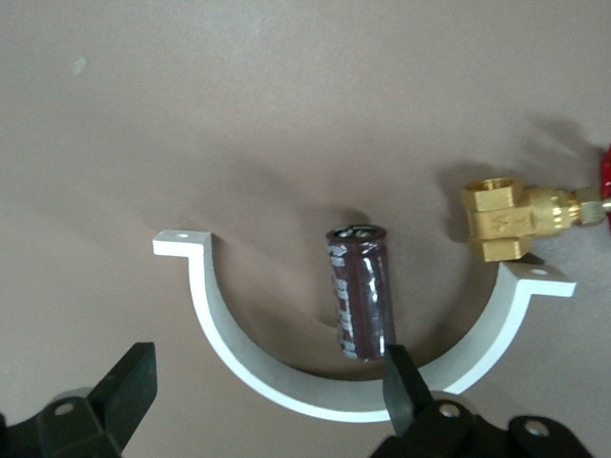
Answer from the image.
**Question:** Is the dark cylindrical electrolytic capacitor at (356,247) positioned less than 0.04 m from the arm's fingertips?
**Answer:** no

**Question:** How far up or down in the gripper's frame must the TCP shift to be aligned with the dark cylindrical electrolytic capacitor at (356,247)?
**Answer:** up 0.046 m

